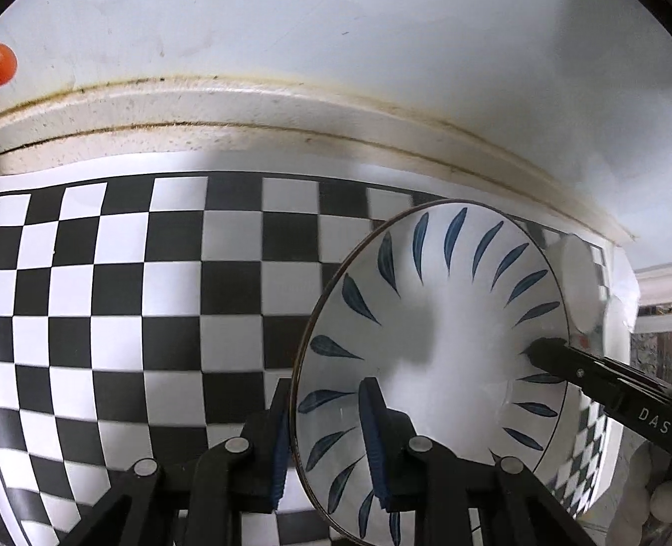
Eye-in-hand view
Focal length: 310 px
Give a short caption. Gripper at a blue-patterned plate
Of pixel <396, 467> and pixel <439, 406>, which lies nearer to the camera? pixel <396, 467>
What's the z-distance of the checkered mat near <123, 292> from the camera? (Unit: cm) 17.7
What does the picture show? A black gripper is at a white plate with blue petal-like marks, above a black-and-white checkered surface beside a stained, pale ledge.
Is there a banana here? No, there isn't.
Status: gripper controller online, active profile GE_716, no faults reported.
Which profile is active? The active profile is GE_716.
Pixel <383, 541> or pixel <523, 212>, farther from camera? pixel <523, 212>
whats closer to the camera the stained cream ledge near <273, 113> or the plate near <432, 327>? plate
